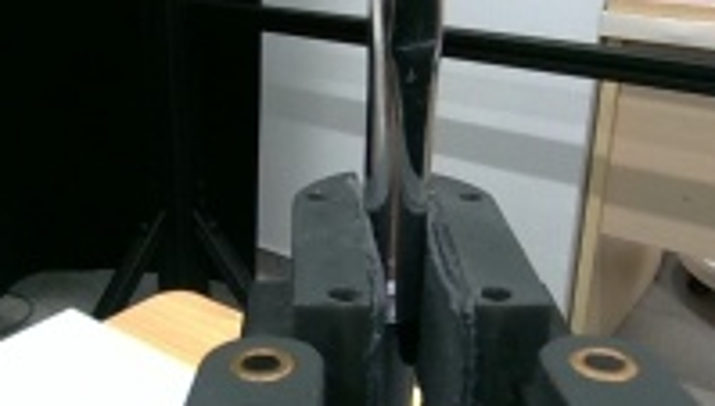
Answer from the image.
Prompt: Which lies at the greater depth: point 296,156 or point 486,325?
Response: That would be point 296,156.

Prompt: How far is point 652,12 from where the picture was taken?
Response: It's roughly 1.22 metres from the lens.

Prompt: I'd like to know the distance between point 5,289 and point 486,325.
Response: It's about 1.67 metres.

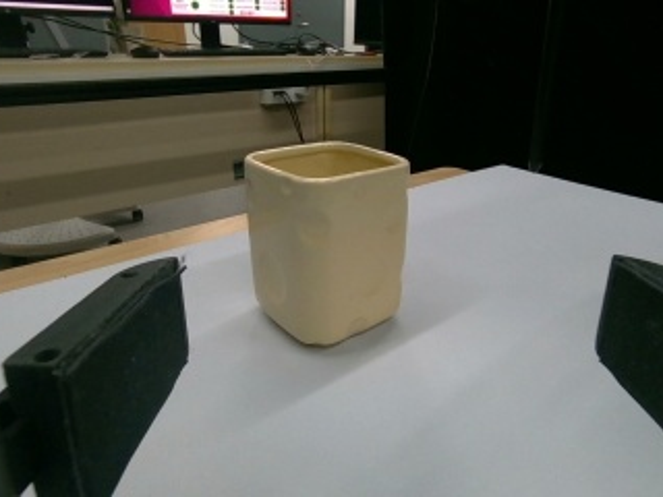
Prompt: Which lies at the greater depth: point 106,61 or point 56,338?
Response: That would be point 106,61.

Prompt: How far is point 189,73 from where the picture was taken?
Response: It's roughly 1.28 metres from the lens.

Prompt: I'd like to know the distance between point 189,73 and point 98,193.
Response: It's about 0.44 metres.

